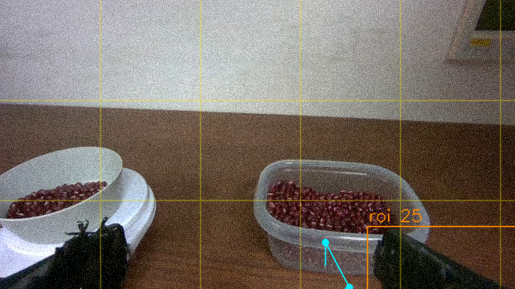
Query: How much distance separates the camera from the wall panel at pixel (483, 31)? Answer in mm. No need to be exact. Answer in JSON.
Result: {"value_mm": 493}
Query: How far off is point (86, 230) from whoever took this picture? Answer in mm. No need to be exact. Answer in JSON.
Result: {"value_mm": 251}
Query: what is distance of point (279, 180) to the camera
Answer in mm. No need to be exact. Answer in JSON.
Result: {"value_mm": 310}
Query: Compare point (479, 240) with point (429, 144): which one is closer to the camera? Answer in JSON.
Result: {"value": "point (479, 240)"}
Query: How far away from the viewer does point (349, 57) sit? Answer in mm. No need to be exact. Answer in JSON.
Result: {"value_mm": 549}
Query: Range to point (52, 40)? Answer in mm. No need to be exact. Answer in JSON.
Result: {"value_mm": 592}
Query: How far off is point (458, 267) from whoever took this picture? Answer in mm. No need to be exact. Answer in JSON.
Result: {"value_mm": 64}
